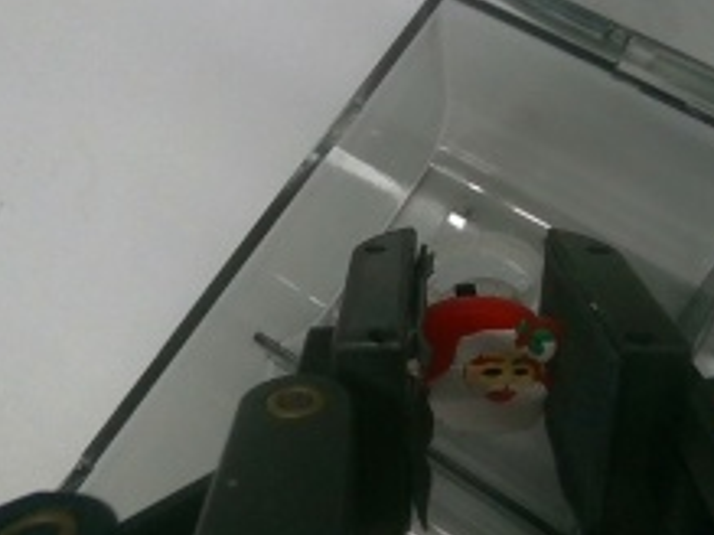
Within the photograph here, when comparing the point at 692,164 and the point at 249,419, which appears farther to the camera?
the point at 692,164

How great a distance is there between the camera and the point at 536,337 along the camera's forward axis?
0.089 metres

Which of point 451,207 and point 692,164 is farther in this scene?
point 451,207

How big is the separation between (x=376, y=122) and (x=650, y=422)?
93mm

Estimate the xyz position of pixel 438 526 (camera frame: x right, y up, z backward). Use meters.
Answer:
(0.015, -0.047, -0.127)

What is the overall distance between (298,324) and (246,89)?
2.28 inches

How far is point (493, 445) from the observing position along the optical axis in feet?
0.420

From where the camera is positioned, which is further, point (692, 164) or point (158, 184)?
point (158, 184)

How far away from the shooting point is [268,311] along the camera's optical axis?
14.6 cm

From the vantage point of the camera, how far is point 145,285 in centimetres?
15.2

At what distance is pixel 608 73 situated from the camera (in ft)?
0.351

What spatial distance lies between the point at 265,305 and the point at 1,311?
0.056 metres

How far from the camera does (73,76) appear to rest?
172mm

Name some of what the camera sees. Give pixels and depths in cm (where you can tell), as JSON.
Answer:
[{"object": "small Santa-face charm", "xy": [480, 353], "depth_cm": 8.9}, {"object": "clear grey box", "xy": [259, 239]}]

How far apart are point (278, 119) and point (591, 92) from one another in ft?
0.240

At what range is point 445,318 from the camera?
3.48 inches

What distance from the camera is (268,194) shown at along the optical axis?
15.5 centimetres

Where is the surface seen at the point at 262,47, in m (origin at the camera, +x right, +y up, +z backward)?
(-0.022, 0.052, -0.168)
